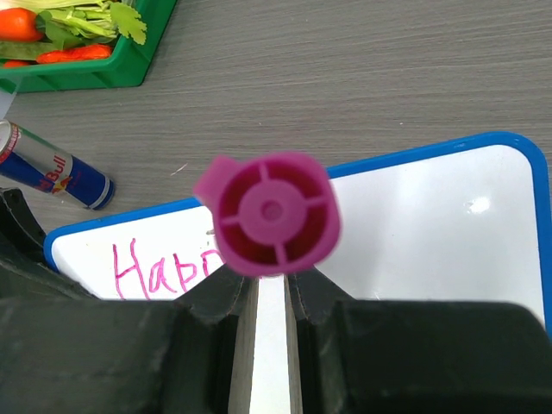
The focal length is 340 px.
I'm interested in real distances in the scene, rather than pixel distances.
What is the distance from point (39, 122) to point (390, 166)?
0.598 meters

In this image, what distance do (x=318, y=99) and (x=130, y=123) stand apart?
0.266 metres

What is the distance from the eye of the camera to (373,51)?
1.200 feet

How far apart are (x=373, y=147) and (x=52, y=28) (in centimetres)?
46.2

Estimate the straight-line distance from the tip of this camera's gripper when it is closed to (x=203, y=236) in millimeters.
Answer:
63

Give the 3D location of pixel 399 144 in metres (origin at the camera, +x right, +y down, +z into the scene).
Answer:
(0.116, -0.059, 0.319)

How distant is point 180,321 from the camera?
40mm

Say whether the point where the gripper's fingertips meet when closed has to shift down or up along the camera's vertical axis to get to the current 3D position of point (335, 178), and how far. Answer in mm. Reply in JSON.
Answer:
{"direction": "up", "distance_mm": 32}

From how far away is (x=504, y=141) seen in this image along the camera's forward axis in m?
0.148

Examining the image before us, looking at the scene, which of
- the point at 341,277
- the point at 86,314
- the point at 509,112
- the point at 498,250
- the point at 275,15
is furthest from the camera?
the point at 275,15

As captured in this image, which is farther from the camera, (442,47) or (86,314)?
(442,47)

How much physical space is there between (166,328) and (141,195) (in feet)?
1.337

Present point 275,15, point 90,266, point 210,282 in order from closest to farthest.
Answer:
point 210,282 < point 90,266 < point 275,15

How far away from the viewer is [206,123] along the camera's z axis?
415 millimetres

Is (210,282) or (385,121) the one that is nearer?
(210,282)

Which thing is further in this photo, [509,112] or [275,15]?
[275,15]

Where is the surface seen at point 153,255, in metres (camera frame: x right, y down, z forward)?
(-0.078, 0.031, 0.210)

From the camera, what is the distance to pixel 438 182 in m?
0.159

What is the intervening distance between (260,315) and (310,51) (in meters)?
0.319

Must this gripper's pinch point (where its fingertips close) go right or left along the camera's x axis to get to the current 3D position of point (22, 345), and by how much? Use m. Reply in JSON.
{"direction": "left", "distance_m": 0.021}

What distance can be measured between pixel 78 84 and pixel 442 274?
0.565m

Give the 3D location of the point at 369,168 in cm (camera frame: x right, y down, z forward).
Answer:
(4.5, -1.9, 16.5)

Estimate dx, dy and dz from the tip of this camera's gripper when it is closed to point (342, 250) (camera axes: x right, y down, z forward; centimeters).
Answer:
(3.8, 0.6, 3.3)

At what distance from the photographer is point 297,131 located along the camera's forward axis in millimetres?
365

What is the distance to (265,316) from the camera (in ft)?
0.670

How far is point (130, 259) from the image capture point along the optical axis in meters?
0.215

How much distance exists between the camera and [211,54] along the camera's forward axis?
0.455 meters
